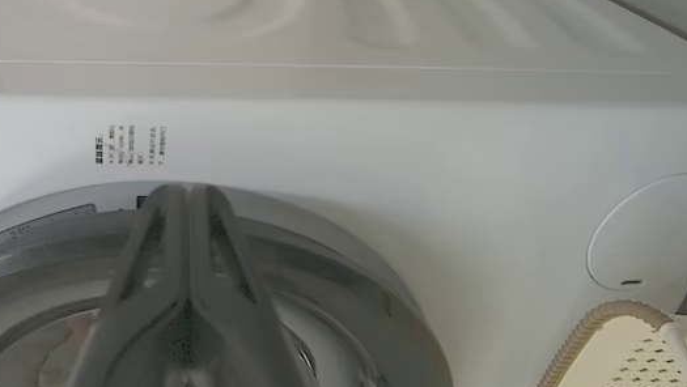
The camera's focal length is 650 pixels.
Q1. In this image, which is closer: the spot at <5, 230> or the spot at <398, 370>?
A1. the spot at <5, 230>

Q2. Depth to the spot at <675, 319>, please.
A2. 18.0 inches

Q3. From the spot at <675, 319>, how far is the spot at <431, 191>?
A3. 6.2 inches

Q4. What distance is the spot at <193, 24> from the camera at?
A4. 18.1 inches

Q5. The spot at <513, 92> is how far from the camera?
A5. 17.2 inches

